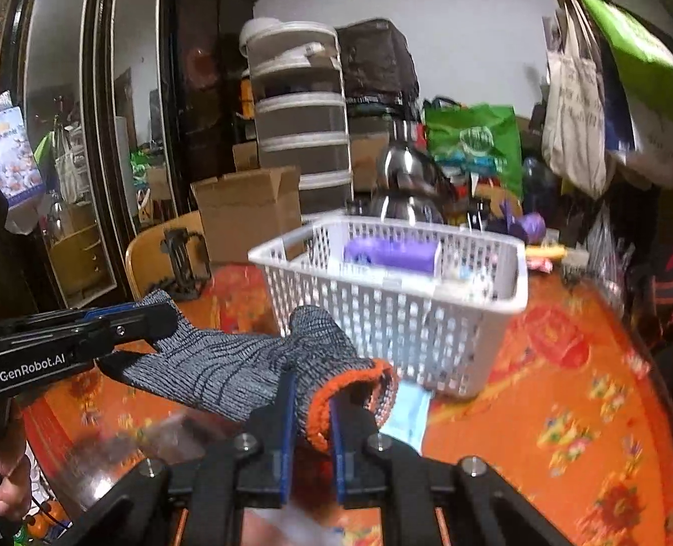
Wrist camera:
Comparing pixel (311, 46) with pixel (81, 343), the nearer to the camera is pixel (81, 343).
Of pixel (129, 435) and pixel (480, 87), the camera is closer to pixel (129, 435).
Pixel (58, 414) lies at roughly 0.246m from the camera.
Comparing pixel (143, 264) and pixel (150, 204), the more distant object is pixel (150, 204).
Pixel (150, 204) lies at a distance from pixel (81, 343) of about 1.966m.
